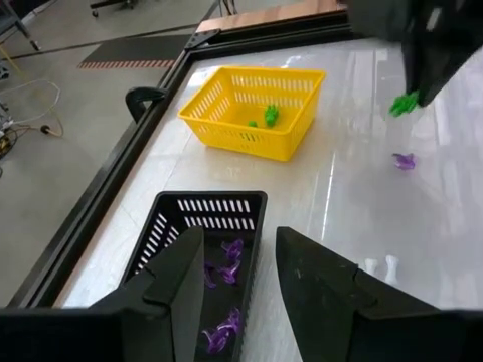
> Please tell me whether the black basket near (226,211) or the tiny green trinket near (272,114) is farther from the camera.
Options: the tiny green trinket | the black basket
the tiny green trinket
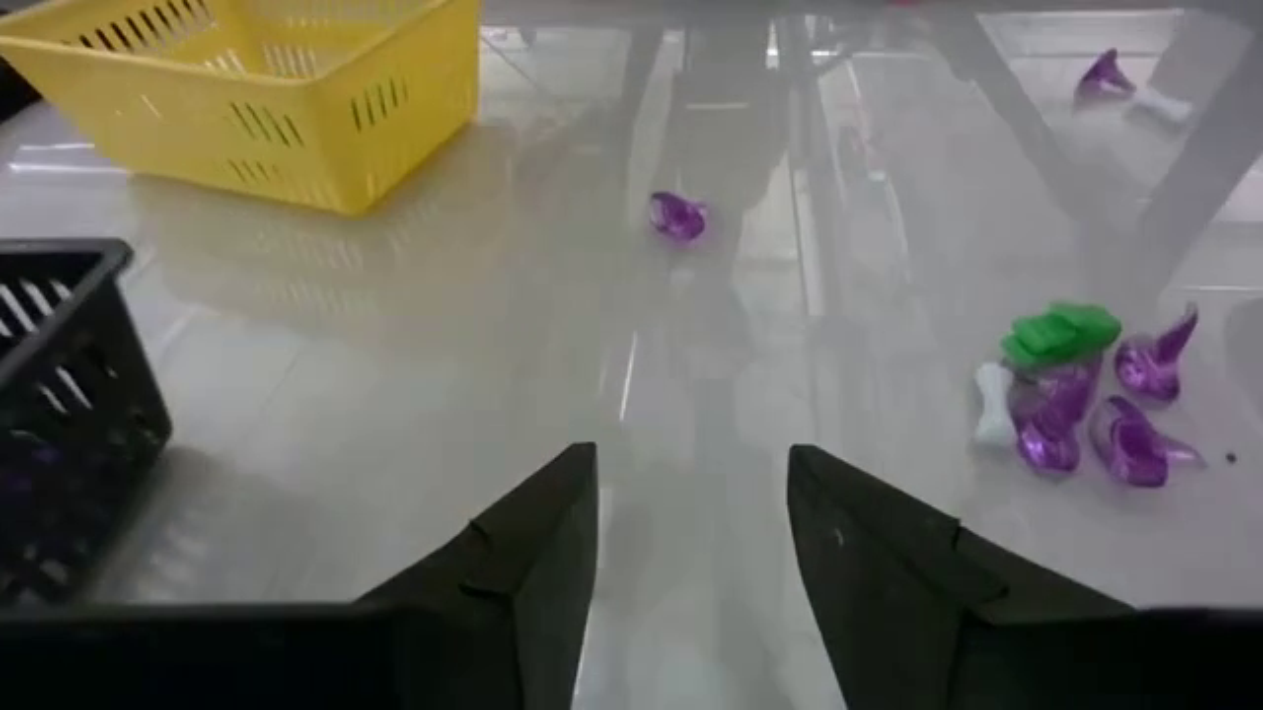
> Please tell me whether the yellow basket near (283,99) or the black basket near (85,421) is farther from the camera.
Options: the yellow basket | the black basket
the yellow basket
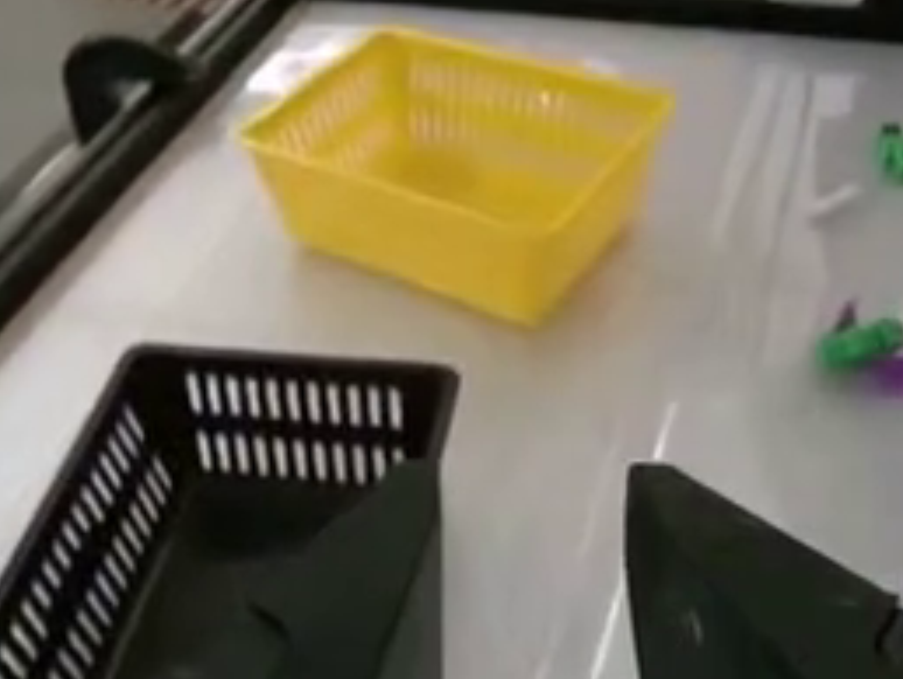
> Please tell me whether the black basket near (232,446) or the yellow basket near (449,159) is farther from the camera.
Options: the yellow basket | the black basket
the yellow basket
